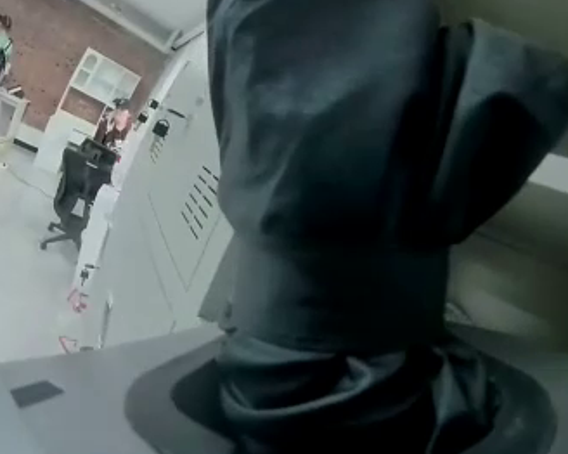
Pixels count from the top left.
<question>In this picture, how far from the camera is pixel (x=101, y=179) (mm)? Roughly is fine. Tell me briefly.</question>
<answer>The distance between the lens and pixel (x=101, y=179) is 1881 mm.</answer>
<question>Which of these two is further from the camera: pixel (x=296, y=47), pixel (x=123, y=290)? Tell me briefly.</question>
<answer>Ranking pixel (x=296, y=47) and pixel (x=123, y=290) by depth, the farther comes out as pixel (x=123, y=290).</answer>
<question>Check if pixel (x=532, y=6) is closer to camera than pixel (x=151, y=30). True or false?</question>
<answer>true</answer>
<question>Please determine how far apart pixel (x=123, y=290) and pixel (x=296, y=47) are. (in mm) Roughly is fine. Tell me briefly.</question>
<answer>The straight-line distance between pixel (x=123, y=290) and pixel (x=296, y=47) is 439 mm.</answer>
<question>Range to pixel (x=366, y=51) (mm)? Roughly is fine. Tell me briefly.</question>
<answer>From the lens, pixel (x=366, y=51) is about 54 mm away.</answer>
